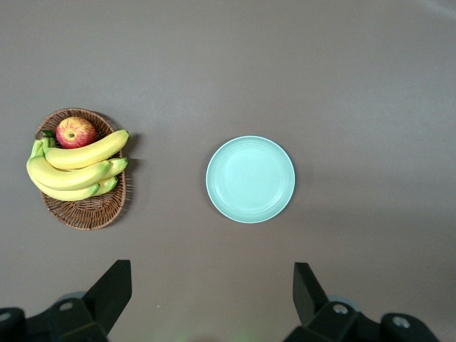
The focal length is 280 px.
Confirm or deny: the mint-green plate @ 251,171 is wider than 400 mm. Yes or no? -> No
